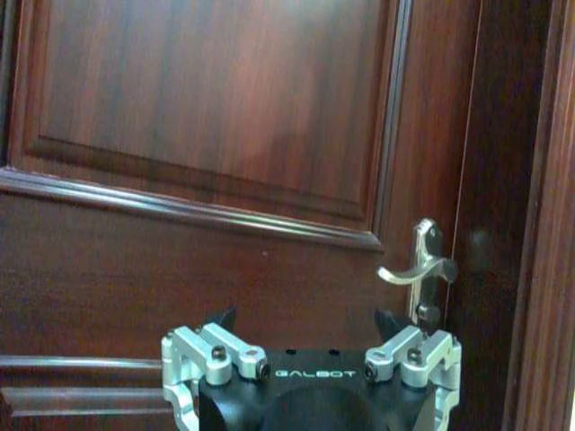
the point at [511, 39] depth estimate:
0.373 m
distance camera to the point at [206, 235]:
0.332 m
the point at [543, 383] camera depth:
0.326 m
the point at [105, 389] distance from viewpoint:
0.311 m
